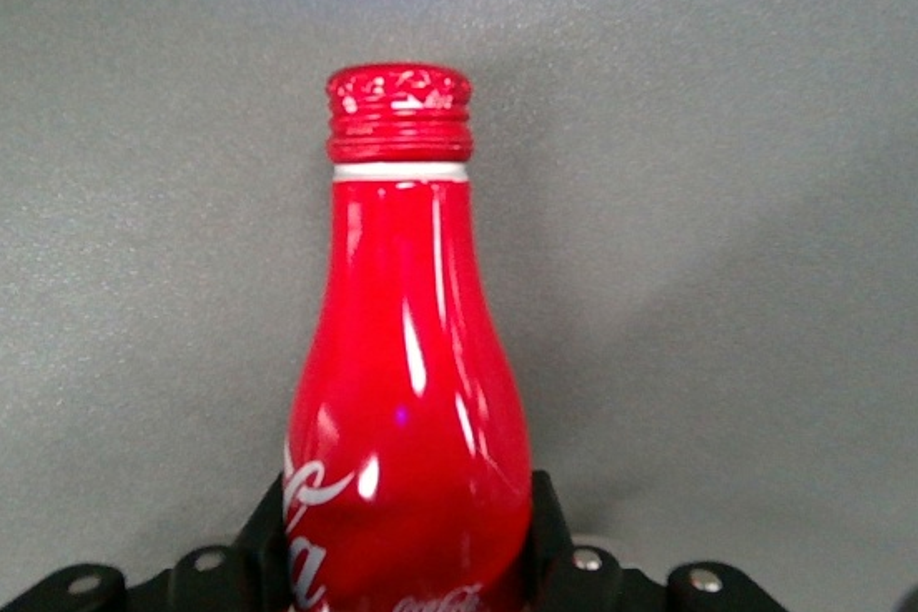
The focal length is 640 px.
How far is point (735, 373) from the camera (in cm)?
16.0
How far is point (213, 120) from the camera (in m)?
0.149
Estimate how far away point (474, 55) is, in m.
0.149
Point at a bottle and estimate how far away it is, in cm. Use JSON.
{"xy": [408, 464], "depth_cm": 11.6}
